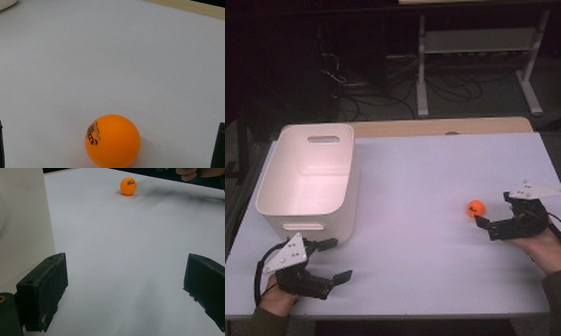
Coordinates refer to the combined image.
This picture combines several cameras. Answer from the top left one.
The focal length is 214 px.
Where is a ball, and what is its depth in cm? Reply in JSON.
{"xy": [113, 142], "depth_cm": 13.7}
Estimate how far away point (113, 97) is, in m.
0.208
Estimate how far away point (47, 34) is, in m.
0.296
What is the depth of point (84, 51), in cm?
26.2
